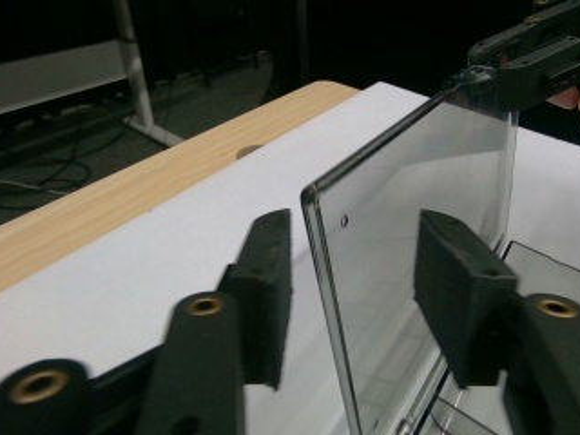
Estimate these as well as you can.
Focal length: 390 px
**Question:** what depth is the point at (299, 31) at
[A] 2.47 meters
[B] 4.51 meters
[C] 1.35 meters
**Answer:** [C] 1.35 meters

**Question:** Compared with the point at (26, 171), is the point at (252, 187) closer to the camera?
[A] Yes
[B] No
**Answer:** [A] Yes

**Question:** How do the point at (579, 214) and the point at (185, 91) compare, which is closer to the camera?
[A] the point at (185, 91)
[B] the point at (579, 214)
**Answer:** [B] the point at (579, 214)

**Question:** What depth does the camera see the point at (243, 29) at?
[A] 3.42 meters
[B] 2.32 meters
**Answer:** [B] 2.32 meters

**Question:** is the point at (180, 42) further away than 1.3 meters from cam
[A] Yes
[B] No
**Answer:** [A] Yes

